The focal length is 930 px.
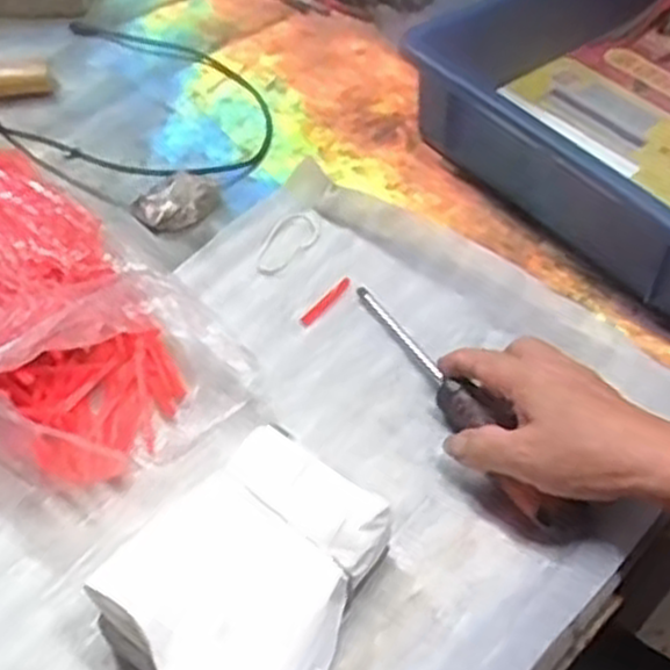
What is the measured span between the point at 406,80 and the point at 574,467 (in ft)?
1.340

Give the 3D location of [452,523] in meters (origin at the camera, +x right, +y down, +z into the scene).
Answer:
(0.060, 0.096, 0.465)

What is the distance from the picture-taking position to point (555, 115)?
0.707 metres

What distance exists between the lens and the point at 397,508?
1.564ft

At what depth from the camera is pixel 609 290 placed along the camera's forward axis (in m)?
0.576

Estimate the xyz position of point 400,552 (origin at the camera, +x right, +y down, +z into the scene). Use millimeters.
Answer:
(33, 109, 457)

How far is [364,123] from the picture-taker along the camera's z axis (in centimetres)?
70.8

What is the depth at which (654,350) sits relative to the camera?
21.53 inches

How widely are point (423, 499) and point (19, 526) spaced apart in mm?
207

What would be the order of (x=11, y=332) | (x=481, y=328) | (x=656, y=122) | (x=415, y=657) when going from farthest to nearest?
(x=656, y=122), (x=481, y=328), (x=11, y=332), (x=415, y=657)

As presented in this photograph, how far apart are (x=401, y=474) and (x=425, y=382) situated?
62mm

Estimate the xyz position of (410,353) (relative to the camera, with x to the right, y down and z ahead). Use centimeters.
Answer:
(4.4, 1.2, 53.8)

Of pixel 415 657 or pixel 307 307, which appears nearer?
pixel 415 657

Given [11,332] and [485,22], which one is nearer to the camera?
[11,332]

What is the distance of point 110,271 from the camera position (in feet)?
1.673

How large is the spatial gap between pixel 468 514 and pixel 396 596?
0.191ft

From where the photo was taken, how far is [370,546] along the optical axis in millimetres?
415

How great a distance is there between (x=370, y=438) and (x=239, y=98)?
32.9cm

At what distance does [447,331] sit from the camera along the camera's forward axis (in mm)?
557

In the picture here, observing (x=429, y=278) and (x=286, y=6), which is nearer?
(x=429, y=278)

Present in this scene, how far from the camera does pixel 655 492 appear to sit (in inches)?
15.89

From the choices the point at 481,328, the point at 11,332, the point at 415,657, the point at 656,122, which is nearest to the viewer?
the point at 415,657

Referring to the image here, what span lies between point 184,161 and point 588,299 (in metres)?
0.295
